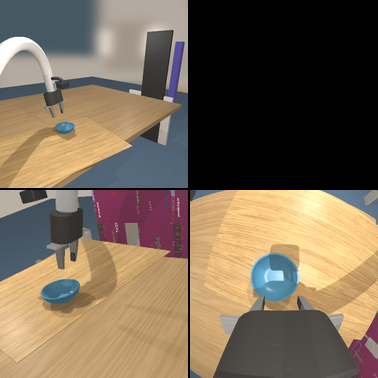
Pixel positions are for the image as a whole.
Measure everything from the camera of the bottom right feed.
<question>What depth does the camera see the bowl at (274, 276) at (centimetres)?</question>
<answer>Approximately 21.3 cm</answer>
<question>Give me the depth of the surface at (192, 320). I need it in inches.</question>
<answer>Approximately 9.6 in</answer>
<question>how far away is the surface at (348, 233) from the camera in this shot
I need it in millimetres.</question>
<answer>Approximately 199 mm</answer>
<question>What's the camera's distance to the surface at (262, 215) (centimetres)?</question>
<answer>Approximately 19.7 cm</answer>
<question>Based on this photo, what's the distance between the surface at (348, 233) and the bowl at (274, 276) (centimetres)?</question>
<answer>Approximately 20.6 cm</answer>
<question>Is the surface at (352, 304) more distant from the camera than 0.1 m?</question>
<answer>Yep</answer>
